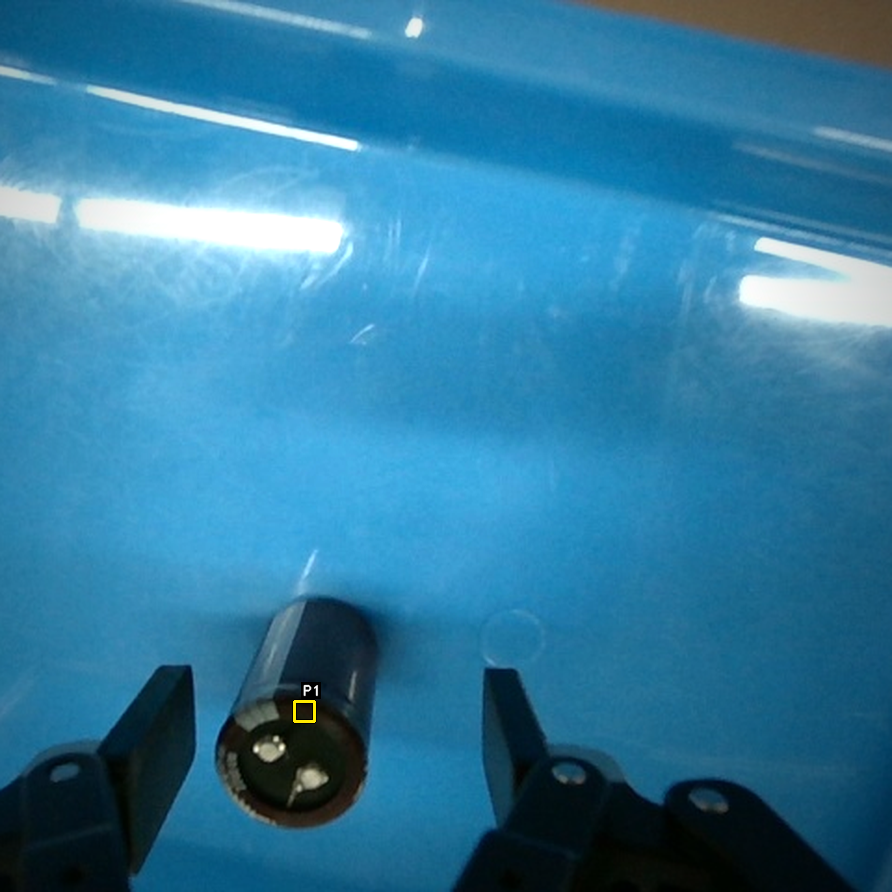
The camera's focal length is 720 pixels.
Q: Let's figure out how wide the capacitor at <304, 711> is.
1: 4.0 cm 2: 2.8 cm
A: 2
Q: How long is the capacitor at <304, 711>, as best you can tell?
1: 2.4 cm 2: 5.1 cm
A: 2
